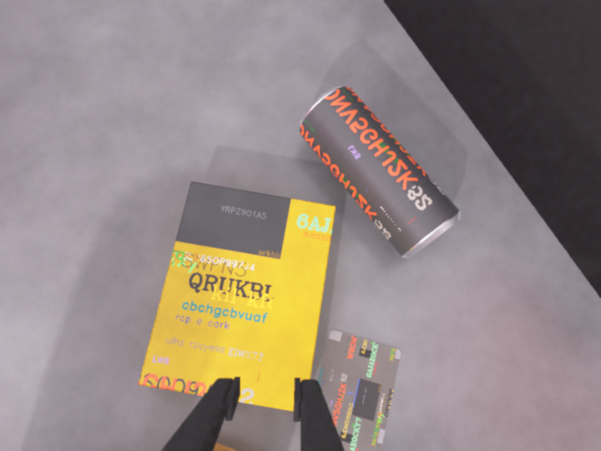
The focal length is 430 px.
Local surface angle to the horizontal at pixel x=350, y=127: 12°
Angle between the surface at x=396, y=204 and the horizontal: 34°
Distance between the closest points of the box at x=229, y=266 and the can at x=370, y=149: 0.017 m
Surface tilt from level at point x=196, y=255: 0°
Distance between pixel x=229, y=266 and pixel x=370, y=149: 0.129 m
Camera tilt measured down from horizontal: 72°
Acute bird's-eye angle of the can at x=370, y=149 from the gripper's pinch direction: 52°
